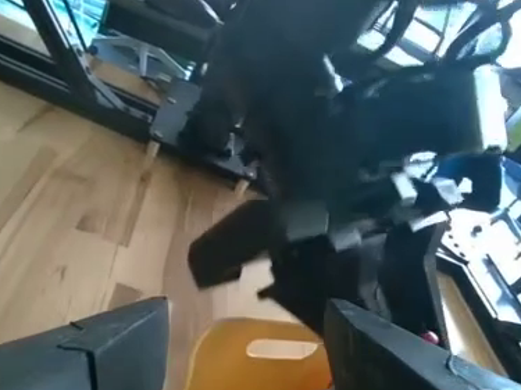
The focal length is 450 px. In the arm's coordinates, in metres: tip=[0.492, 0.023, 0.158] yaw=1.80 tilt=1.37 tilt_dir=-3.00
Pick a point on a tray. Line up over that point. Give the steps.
Tray: pixel (243, 385)
Going straight down, the gripper lands: below the image
Error right in the image: about 0.063 m
Error up in the image: about 0.092 m
Image right, in the arm's axes = (cos(yaw), sin(yaw)) = (cos(1.80), sin(1.80)) = (-0.227, 0.974)
Image up, in the arm's axes = (-sin(yaw), cos(yaw)) = (-0.974, -0.227)
Move = error right * image right + error up * image up = 0.063 * (-0.227, 0.974) + 0.092 * (-0.974, -0.227) = (-0.104, 0.040) m
Goal = tip + move = (0.492, 0.023) + (-0.104, 0.040) = (0.388, 0.063) m
Distance to move = sqrt((-0.104)^2 + 0.040^2) = 0.111 m
Lined up before moving (within 0.02 m)? 0.111 >= 0.02, so no
